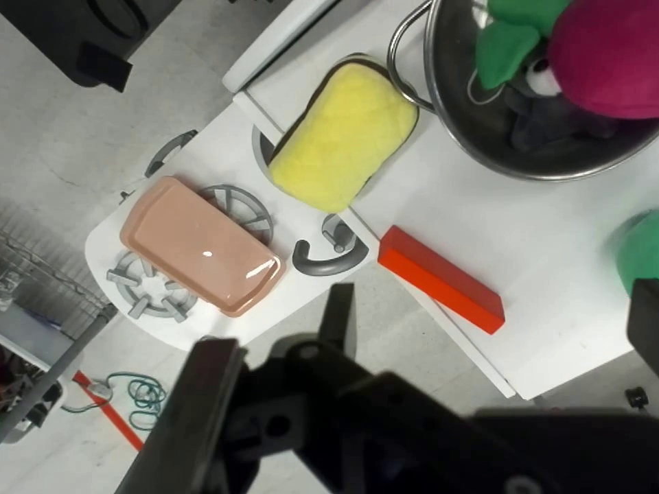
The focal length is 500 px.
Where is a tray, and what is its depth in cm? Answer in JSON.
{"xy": [202, 243], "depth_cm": 75.1}
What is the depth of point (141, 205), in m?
0.733
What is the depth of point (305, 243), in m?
0.660
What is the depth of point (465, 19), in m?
0.250
